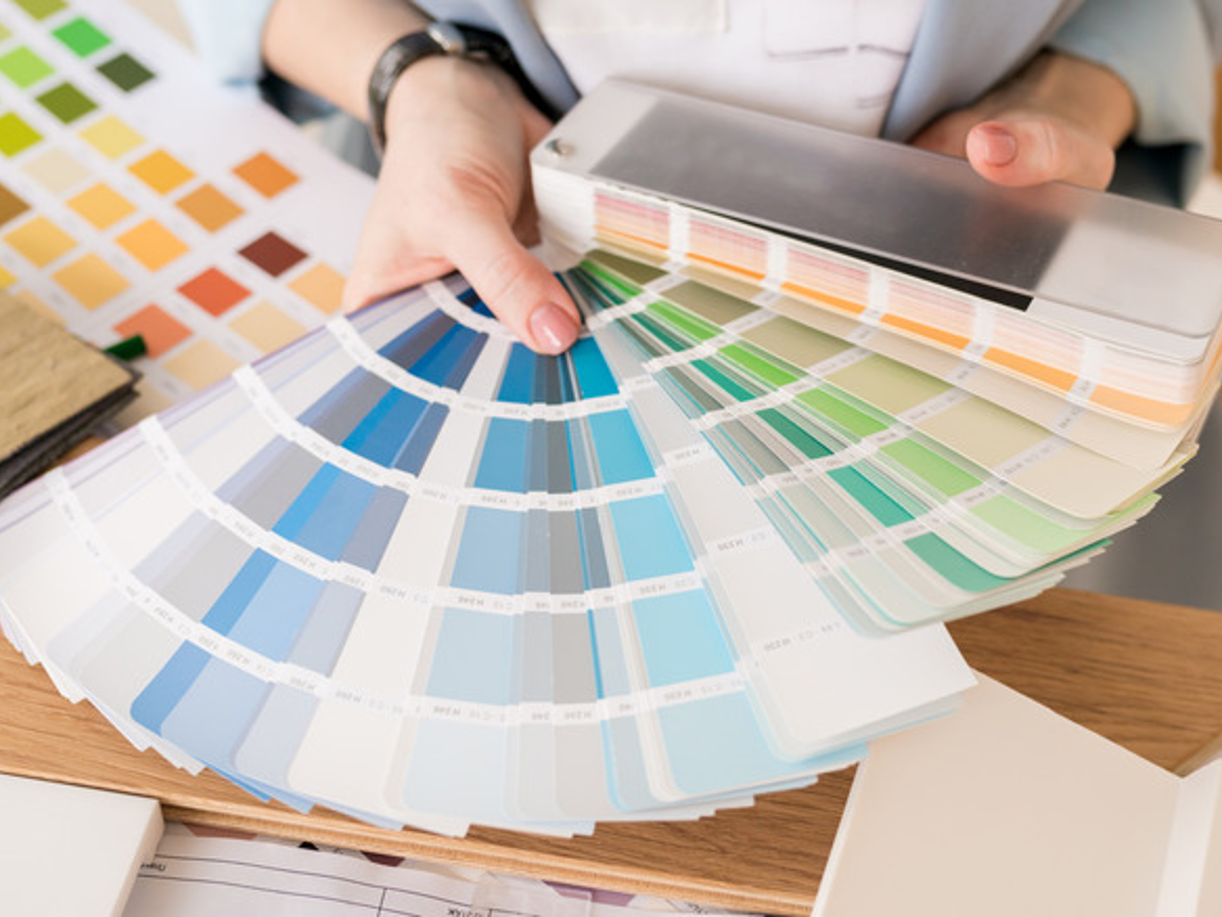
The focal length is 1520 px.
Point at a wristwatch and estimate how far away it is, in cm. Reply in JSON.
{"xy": [436, 47], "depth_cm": 36.7}
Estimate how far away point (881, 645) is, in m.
0.257
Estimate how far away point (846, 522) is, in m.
0.266
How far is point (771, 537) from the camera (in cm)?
26.9
